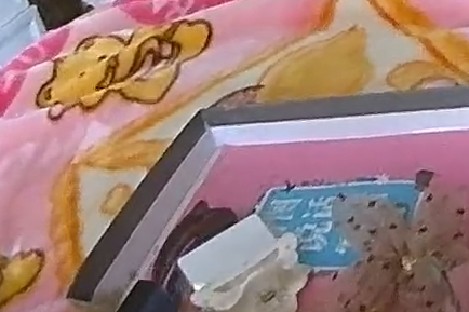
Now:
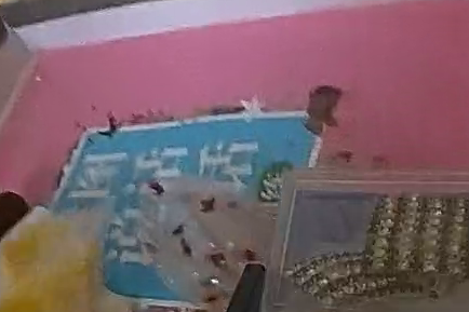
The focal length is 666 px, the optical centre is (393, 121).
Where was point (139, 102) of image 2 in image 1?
[306, 173]
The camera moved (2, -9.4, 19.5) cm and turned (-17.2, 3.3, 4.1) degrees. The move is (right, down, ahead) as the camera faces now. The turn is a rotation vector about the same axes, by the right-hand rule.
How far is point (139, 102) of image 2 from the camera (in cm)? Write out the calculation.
In image 1: (306, 173)
Lens distortion: too large to triangulate
Estimated depth ≈ 29.2 cm
